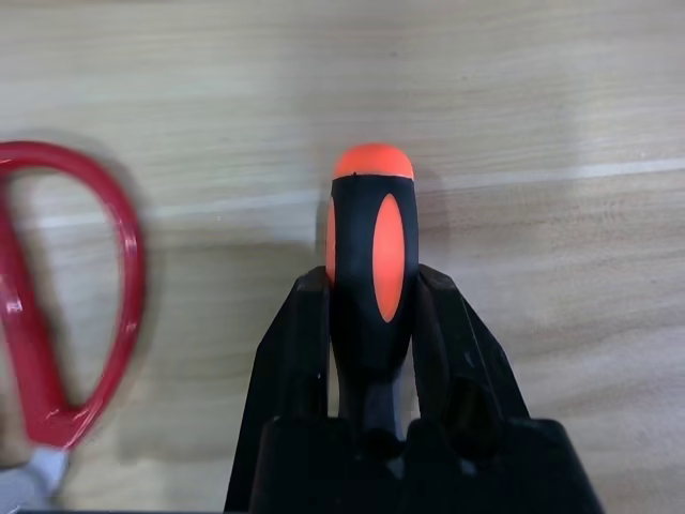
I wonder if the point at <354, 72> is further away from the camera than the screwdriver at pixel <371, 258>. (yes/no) Yes.
